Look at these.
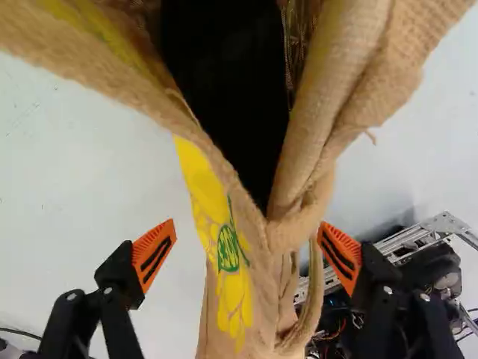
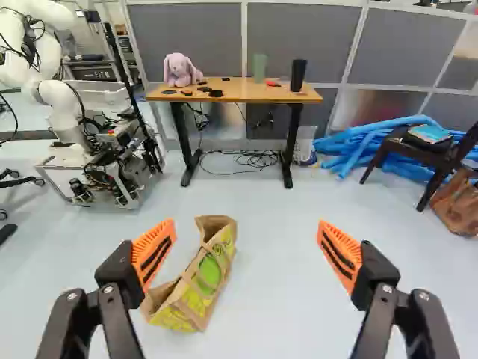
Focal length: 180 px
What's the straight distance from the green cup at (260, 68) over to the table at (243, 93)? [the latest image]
11.9 inches

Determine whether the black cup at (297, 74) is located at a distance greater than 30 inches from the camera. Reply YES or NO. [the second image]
YES

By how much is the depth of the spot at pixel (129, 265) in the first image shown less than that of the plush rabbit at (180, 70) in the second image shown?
37.1 inches

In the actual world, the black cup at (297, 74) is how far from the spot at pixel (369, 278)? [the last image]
47.1 inches

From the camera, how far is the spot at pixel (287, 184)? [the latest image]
55.1 inches

